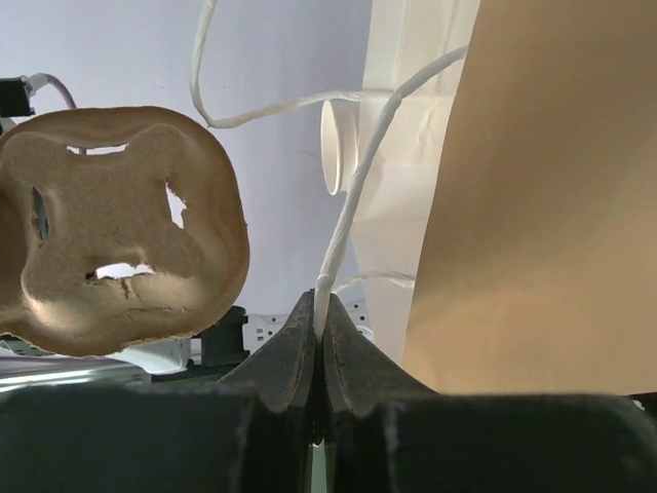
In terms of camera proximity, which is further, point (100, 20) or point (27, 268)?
point (100, 20)

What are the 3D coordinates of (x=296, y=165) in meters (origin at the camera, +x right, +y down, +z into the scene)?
(-0.058, -0.145, 0.797)

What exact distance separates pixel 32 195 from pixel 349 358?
13.8cm

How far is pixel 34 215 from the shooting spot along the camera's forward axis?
160 millimetres

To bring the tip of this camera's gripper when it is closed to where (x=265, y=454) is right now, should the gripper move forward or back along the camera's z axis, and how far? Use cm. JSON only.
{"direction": "back", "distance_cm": 10.8}

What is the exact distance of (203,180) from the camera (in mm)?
189

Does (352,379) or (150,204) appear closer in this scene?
(352,379)

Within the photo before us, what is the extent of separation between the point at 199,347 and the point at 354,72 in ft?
1.67

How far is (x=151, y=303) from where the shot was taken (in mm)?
178

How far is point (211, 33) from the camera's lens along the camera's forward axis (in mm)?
688

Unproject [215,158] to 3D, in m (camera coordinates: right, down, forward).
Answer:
(-0.050, -0.039, 0.195)

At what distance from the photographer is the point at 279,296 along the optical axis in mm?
899

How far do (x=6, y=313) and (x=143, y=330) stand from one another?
0.05 meters

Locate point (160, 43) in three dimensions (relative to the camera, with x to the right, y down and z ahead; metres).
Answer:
(-0.260, -0.314, 0.679)

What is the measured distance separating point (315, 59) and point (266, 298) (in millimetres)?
458

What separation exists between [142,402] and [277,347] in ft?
0.20

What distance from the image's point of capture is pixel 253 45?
705mm

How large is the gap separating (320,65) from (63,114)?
2.018 feet

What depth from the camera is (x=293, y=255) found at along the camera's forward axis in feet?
2.85

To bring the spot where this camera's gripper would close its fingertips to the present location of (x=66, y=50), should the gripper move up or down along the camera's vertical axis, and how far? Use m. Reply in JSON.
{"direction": "up", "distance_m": 0.313}

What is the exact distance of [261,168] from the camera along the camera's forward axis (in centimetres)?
78.7

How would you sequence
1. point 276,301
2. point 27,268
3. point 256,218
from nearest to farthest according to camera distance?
point 27,268, point 256,218, point 276,301

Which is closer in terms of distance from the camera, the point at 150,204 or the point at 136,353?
the point at 150,204

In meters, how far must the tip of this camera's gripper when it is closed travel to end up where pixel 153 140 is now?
0.09

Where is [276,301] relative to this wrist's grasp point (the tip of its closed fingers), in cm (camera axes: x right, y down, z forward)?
(-10.3, 9.5, 75.3)

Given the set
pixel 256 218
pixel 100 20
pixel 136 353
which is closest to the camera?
pixel 136 353

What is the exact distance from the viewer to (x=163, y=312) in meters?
0.18
